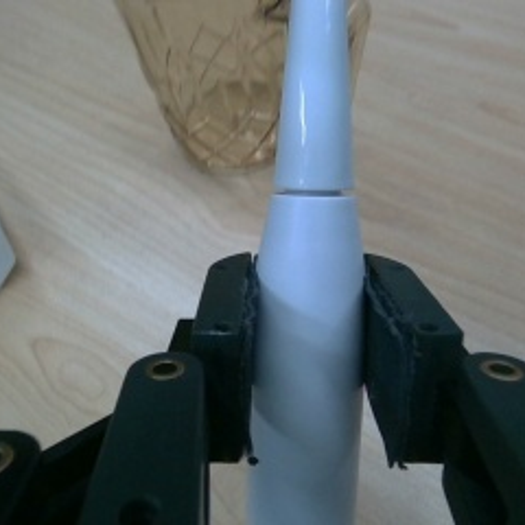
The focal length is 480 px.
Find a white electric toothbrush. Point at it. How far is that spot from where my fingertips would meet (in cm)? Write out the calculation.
Where the fingertips would meet: at (303, 289), depth ≈ 11.2 cm
White electric toothbrush: at (309, 257), depth ≈ 8.9 cm
Forward = object depth - fingertip depth = 8.9 - 11.2 = -2.3 cm
Right of the fingertips ≈ -0.1 cm
Down from the fingertips ≈ -0.7 cm
Distance = √(forward² + right² + down²) = √((-2.3)² + (-0.1)² + (-0.7)²) = 2.4 cm
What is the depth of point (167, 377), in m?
0.068
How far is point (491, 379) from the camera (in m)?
0.067
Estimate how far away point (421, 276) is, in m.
0.209
